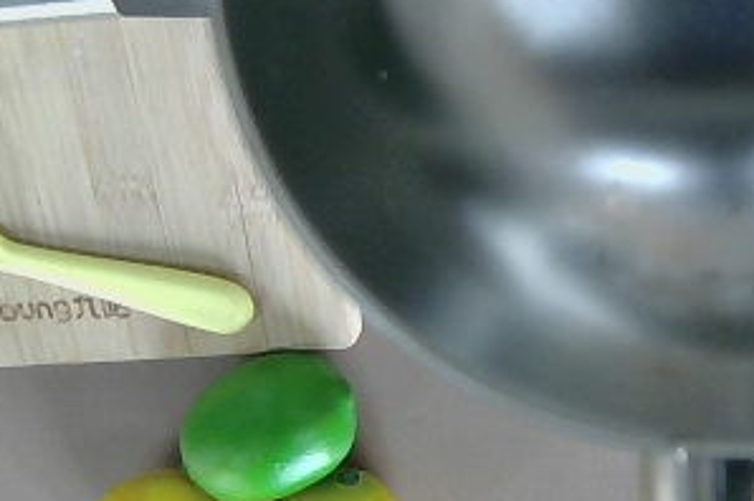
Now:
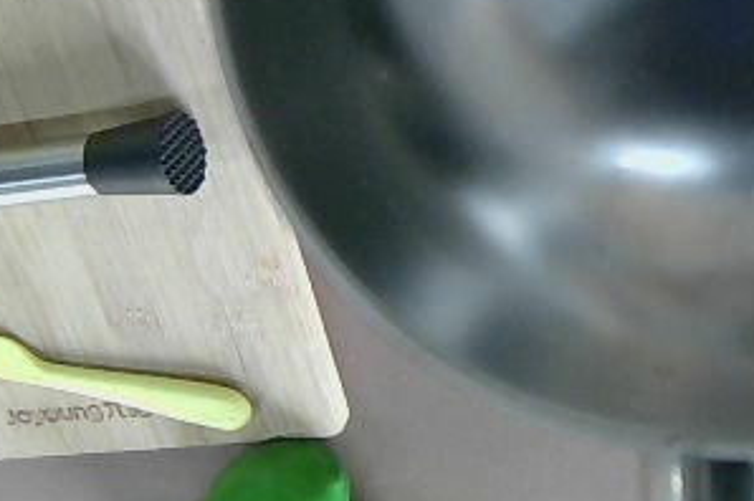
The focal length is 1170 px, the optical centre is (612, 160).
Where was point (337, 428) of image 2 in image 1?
[350, 340]
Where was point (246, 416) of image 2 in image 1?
[247, 315]
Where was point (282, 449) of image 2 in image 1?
[283, 361]
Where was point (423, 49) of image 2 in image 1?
moved
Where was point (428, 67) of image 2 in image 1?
moved
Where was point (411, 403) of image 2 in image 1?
hidden
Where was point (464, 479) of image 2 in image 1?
[485, 415]
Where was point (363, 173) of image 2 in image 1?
moved
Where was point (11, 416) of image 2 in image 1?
out of view
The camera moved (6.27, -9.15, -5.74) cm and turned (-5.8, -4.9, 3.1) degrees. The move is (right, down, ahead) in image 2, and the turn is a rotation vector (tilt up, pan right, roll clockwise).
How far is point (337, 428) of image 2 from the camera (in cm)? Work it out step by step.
Same point in image 1: (350, 340)
Lens distortion: small
Corrected for the turn = (350, 340) rotated by (5.8, 4.9, -3.1) degrees = (462, 229)
Shift in y = 229 − 428 = -199 px
Pixels from centre = 229 − 160 = 69 px
Depth = (focal length × move down − pixels from centre × move ahead) / shift = (1170 × (-9.15) − 69 × (-5.74)) / (-199) = (-10705.5 − (-396.06)) / (-199) = -10309.44 / (-199) = 51.8 cm
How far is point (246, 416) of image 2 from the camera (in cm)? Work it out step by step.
Same point in image 1: (247, 315)
Lens distortion: small
Corrected for the turn = (247, 315) rotated by (5.8, 4.9, -3.1) degrees = (362, 210)
Shift in y = 210 − 416 = -206 px
Pixels from centre = 210 − 160 = 50 px
Depth = (focal length × move down − pixels from centre × move ahead) / shift = (1170 × (-9.15) − 50 × (-5.74)) / (-206) = (-10705.5 − (-287)) / (-206) = -10418.5 / (-206) = 50.6 cm
